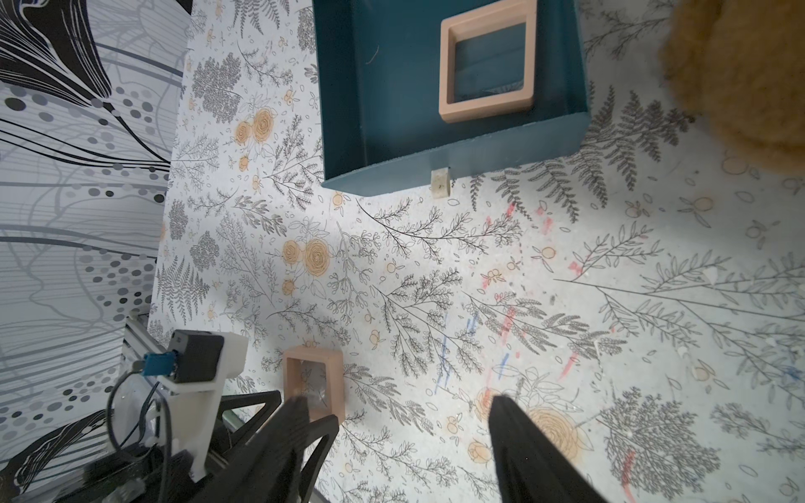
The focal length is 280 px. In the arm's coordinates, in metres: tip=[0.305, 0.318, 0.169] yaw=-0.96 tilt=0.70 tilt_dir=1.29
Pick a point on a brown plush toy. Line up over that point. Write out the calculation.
Brown plush toy: at (719, 82)
Where the gripper would land: (488, 328)
Offset right in the image ≈ 0.120 m
Offset up in the image ≈ 0.130 m
Image right, in the arm's axes = (cos(yaw), sin(yaw)) = (cos(-0.96), sin(-0.96)) = (0.574, -0.819)
Image up, in the arm's axes = (-sin(yaw), cos(yaw)) = (0.819, 0.574)
Move = offset right × image right + offset up × image up = 0.120 × (0.574, -0.819) + 0.130 × (0.819, 0.574) = (0.175, -0.024) m
New position = tip + move = (0.305, 0.318) + (0.175, -0.024) = (0.480, 0.294) m
Distance to move = √(0.175² + (-0.024)²) = 0.177 m
Lined up before moving (within 0.02 m)? 0.177 ≥ 0.02, so no
